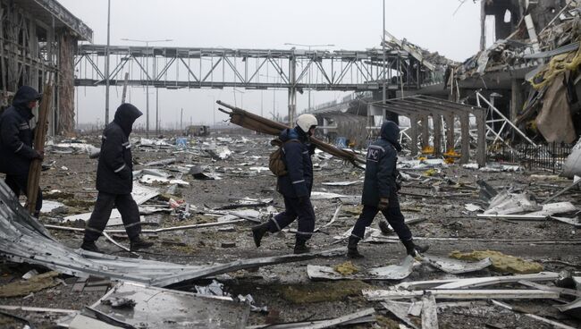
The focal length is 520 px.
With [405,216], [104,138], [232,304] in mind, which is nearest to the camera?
[232,304]

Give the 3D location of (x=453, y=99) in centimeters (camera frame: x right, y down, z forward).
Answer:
(1101, -438, 3484)

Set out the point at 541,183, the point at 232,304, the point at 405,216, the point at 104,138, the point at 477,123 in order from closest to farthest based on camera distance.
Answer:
the point at 232,304 → the point at 104,138 → the point at 405,216 → the point at 541,183 → the point at 477,123

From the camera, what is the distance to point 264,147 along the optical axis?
3856cm

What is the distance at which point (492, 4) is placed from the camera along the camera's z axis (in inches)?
1709

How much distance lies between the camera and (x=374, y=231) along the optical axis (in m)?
7.82

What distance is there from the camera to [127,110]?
20.1ft

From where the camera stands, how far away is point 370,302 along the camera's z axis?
4.52 metres

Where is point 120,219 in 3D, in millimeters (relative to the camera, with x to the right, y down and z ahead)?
(-2694, 870, 8164)

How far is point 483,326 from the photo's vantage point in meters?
4.10

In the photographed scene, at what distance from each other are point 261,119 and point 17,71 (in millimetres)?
24036

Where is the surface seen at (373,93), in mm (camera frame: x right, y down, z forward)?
(8461, -7272, 52812)

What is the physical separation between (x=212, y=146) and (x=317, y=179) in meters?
18.9

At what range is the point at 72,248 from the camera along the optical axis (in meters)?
5.46

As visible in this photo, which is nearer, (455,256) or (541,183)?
(455,256)

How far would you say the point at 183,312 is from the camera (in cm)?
399

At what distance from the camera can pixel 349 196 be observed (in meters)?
12.0

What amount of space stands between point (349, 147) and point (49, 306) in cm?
3054

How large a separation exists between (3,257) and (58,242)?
753 mm

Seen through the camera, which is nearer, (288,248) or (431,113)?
(288,248)

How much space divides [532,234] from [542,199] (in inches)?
145

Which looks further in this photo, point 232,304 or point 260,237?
point 260,237

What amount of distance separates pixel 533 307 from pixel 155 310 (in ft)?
10.5
